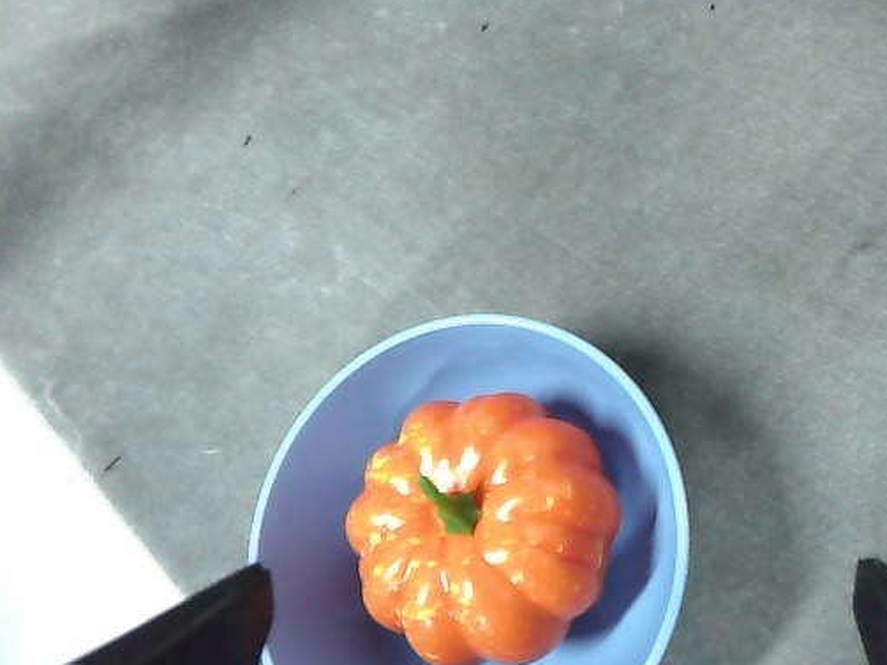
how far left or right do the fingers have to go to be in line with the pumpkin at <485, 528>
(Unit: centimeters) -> left: 2.1 centimeters
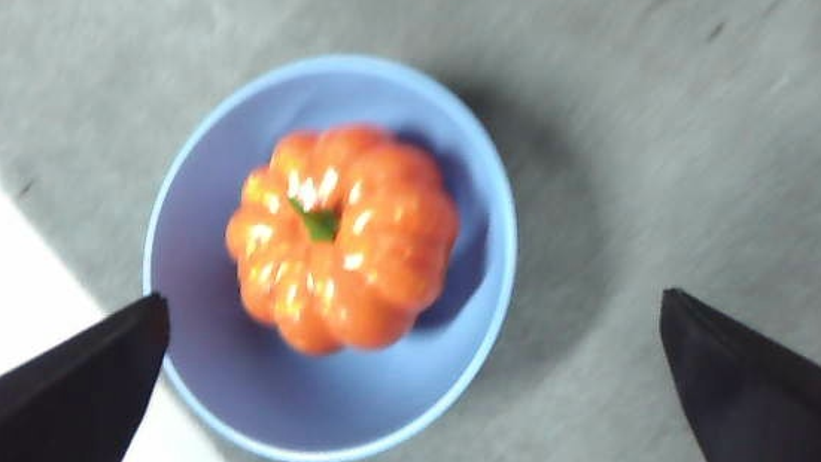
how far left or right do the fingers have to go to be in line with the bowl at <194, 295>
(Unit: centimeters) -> left: 8.2 centimeters
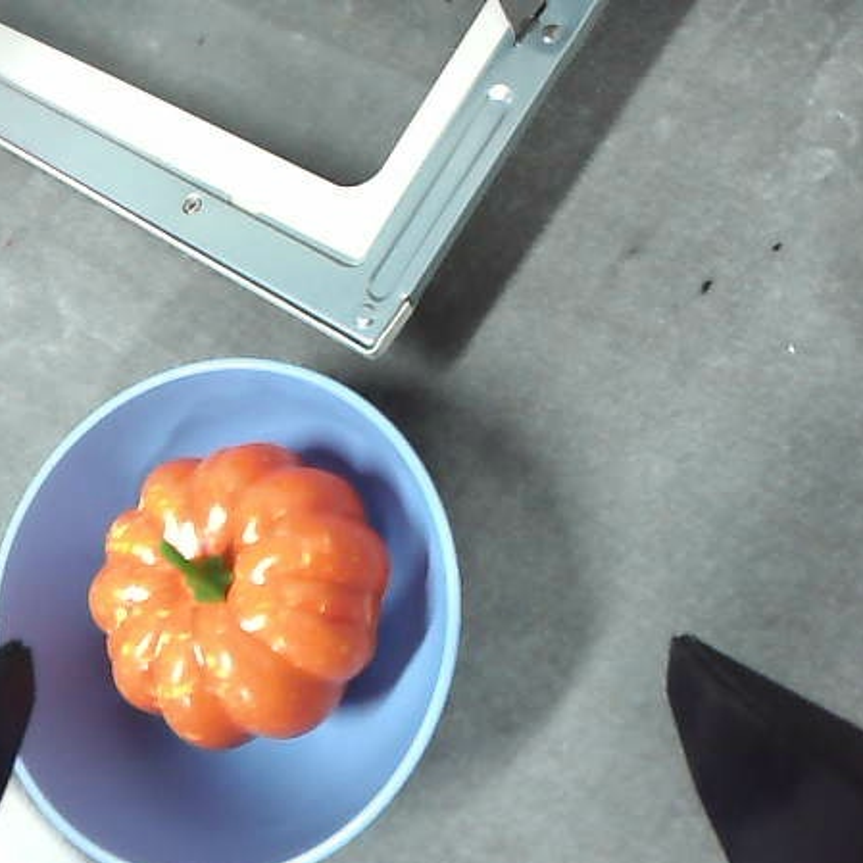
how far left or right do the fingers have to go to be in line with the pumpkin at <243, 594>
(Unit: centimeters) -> left: 2.7 centimeters
